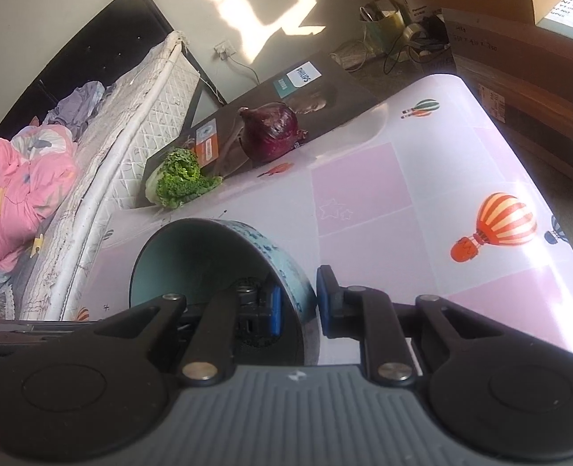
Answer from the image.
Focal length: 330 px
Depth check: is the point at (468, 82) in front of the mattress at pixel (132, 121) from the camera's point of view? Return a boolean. True
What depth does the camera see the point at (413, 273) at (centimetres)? Estimated at 25.9cm.
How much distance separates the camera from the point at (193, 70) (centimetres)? Roughly 148.3cm from the viewpoint.
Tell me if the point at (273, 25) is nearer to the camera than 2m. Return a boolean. True
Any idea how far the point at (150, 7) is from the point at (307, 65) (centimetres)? My estimate is 117.8cm.
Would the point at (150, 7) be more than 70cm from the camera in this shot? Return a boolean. True
